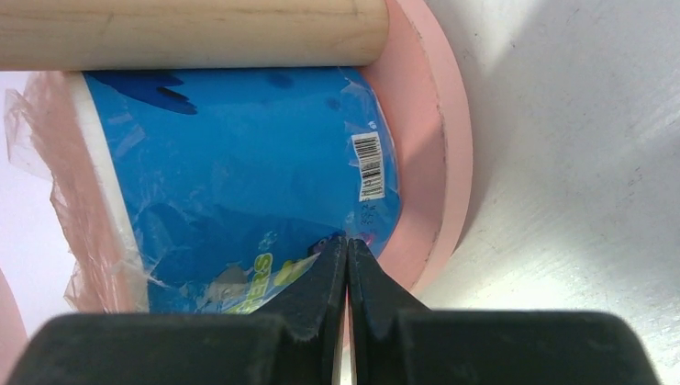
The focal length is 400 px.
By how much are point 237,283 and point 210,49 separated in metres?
0.07

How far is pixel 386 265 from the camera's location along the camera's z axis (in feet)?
0.58

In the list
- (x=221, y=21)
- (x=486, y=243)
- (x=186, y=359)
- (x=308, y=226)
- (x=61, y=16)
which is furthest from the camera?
(x=486, y=243)

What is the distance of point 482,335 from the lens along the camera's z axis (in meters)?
0.03

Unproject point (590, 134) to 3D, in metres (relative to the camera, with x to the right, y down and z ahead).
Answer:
(0.082, -0.019, 0.126)

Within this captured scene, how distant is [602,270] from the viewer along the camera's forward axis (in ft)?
0.43

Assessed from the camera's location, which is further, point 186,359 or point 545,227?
point 545,227

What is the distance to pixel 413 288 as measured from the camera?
171mm

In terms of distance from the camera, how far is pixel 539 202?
0.474 feet

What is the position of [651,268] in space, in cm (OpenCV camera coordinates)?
(9.7, 2.4, 11.9)

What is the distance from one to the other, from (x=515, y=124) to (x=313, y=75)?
0.08 metres

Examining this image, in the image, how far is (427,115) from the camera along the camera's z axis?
143 millimetres

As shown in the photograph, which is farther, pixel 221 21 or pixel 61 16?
pixel 221 21

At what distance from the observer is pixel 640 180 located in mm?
117

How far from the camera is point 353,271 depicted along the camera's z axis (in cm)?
10.6

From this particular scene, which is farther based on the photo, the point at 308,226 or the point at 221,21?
the point at 308,226

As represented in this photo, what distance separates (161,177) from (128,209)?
11 millimetres

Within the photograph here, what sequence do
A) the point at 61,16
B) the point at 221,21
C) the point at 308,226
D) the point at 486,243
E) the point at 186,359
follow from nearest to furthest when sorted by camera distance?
1. the point at 186,359
2. the point at 61,16
3. the point at 221,21
4. the point at 308,226
5. the point at 486,243

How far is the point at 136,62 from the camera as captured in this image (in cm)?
11.0

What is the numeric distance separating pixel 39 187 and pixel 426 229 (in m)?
0.51

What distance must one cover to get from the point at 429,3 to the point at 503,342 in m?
0.17

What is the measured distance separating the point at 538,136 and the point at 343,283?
0.292 feet

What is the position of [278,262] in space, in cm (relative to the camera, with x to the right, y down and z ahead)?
(-2.0, 2.3, 13.3)
